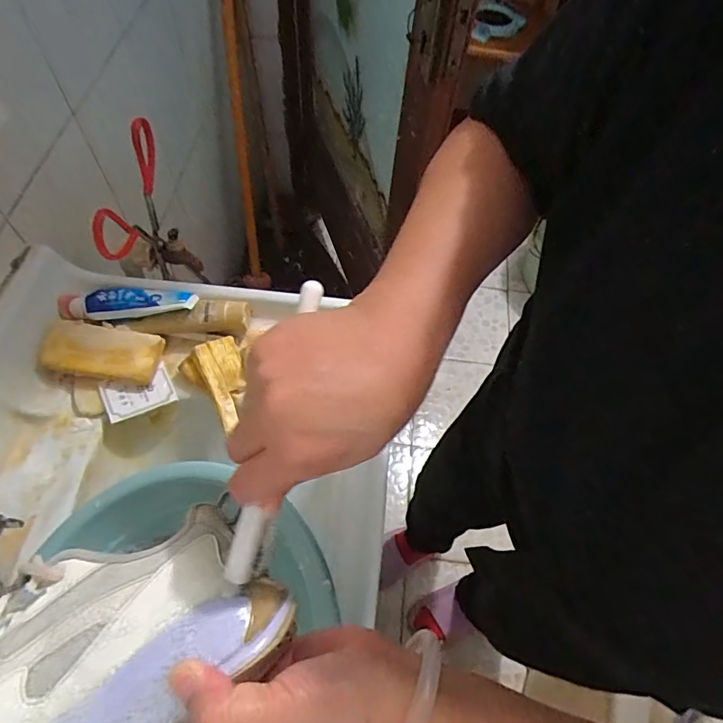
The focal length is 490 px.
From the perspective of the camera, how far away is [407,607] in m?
1.183

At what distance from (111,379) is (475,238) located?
485 mm

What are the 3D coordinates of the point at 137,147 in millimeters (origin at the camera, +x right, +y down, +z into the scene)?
(-271, -259, 593)

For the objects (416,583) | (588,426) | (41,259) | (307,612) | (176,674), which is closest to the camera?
(176,674)

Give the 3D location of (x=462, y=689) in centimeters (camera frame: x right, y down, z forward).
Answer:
(5.1, 16.6, 24.8)

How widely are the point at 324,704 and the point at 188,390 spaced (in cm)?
45.3

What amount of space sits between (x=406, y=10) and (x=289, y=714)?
1233 mm

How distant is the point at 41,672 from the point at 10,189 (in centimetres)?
51.7

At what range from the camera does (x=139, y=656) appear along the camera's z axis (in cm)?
23.5

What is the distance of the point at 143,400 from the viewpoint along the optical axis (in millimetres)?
601

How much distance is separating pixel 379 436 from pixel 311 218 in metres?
1.836

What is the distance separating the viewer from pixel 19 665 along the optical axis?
0.226m

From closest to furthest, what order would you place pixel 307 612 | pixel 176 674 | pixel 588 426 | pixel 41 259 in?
pixel 176 674
pixel 307 612
pixel 588 426
pixel 41 259

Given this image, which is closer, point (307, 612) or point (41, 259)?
point (307, 612)

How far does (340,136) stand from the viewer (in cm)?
114.2

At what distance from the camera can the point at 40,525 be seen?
0.538 meters

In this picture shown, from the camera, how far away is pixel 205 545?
27.0 centimetres

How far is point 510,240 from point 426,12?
1.432 ft

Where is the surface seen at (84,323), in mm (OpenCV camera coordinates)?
(-339, -46, 601)

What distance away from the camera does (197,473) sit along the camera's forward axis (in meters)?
0.499

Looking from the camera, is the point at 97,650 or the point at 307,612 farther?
the point at 307,612

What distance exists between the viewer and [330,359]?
0.235 metres

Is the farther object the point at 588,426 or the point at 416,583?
the point at 416,583
